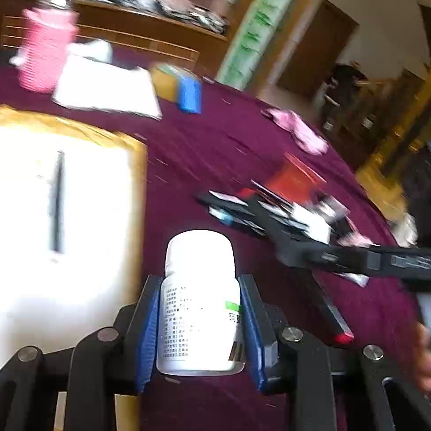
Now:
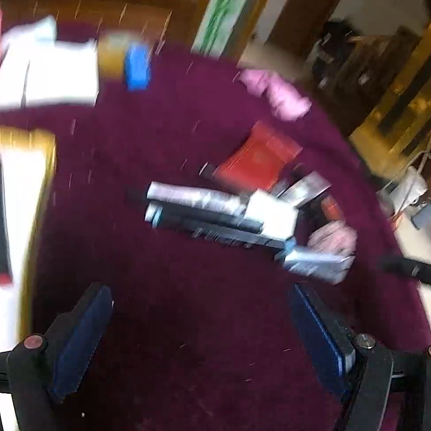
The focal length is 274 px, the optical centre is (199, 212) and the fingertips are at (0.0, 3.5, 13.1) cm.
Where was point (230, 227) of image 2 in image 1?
[282, 228]
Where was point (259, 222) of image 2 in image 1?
[304, 224]
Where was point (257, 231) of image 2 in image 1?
[303, 231]
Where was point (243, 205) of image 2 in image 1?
[288, 213]
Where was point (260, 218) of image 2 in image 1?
[304, 221]
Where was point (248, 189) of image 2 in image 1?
[291, 202]
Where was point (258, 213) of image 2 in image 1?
[302, 218]
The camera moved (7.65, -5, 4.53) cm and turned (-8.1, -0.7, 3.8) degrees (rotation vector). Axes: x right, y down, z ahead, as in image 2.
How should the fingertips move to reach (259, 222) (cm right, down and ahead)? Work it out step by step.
In image 1: (304, 224)
Lens distortion: too large to triangulate
Depth: about 29.7 cm
Right of the camera = (x - centre x) * depth / focal length = (259 - 199) * 29.7 / 274 = 6.5 cm
Down from the camera = (y - centre y) * depth / focal length = (222 - 212) * 29.7 / 274 = 1.1 cm
Offset = (right, down, depth) - fingertips = (6.5, 1.1, 29.7) - (0.0, 3.5, 13.1) = (6.5, -2.4, 16.6) cm
Would closing now pinch that exact spot? no
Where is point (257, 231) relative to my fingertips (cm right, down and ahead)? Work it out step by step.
In image 1: (303, 231)
Lens distortion: too large to triangulate
Depth: about 29.0 cm
Right of the camera: about 6.3 cm
Down from the camera: about 2.0 cm
Offset = (right, down, depth) - fingertips = (6.3, 2.0, 29.0) - (0.0, 3.5, 13.1) = (6.3, -1.5, 15.9) cm
Would closing now pinch that exact spot? no
